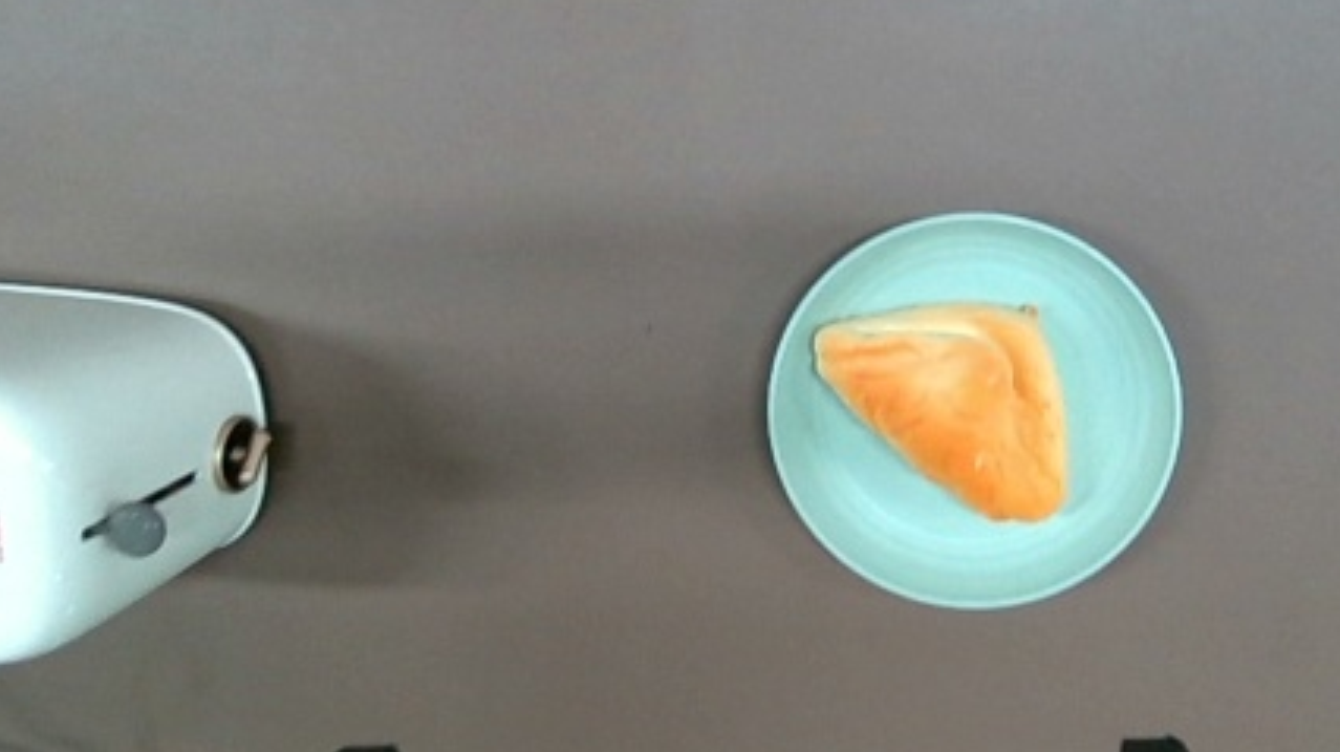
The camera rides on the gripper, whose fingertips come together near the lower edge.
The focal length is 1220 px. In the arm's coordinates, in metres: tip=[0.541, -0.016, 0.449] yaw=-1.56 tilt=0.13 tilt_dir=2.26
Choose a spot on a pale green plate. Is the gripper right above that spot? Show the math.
Pale green plate: at (1108, 331)
Where the gripper would land: (924, 234)
Offset right in the picture ≈ 0.087 m
Offset up in the picture ≈ -0.048 m
Picture right, in the arm's axes = (cos(yaw), sin(yaw)) = (cos(-1.56), sin(-1.56)) = (0.011, -1.000)
Picture up, in the arm's axes = (-sin(yaw), cos(yaw)) = (1.000, 0.011)
Move = offset right × picture right + offset up × picture up = 0.087 × (0.011, -1.000) + (-0.048) × (1.000, 0.011) = (-0.047, -0.088) m
New position = tip + move = (0.541, -0.016) + (-0.047, -0.088) = (0.494, -0.104) m
Distance to move = √((-0.047)² + (-0.088)²) = 0.100 m
Lined up (within 0.02 m)? 0.100 ≥ 0.02, so no
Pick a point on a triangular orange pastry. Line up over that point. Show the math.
Triangular orange pastry: at (954, 401)
Where the gripper would land: (924, 234)
Offset right in the picture ≈ 0.014 m
Offset up in the picture ≈ -0.073 m
Picture right, in the arm's axes = (cos(yaw), sin(yaw)) = (cos(-1.56), sin(-1.56)) = (0.011, -1.000)
Picture up, in the arm's axes = (-sin(yaw), cos(yaw)) = (1.000, 0.011)
Move = offset right × picture right + offset up × picture up = 0.014 × (0.011, -1.000) + (-0.073) × (1.000, 0.011) = (-0.073, -0.015) m
New position = tip + move = (0.541, -0.016) + (-0.073, -0.015) = (0.468, -0.031) m
Distance to move = √((-0.073)² + (-0.015)²) = 0.075 m
Lined up already (within 0.02 m)? 0.075 ≥ 0.02, so no
